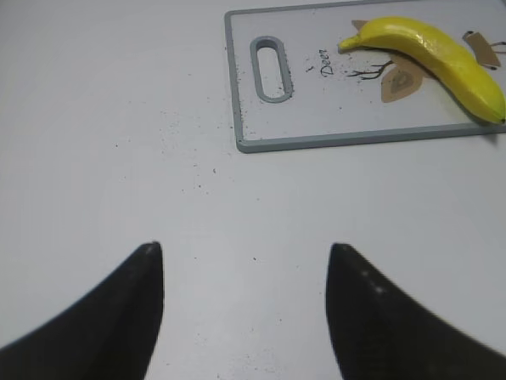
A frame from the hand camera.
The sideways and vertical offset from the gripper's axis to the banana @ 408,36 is 18.2 centimeters right and 4.2 centimeters up.
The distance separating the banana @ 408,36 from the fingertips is 41.8 centimeters.
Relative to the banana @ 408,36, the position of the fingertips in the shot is lower.
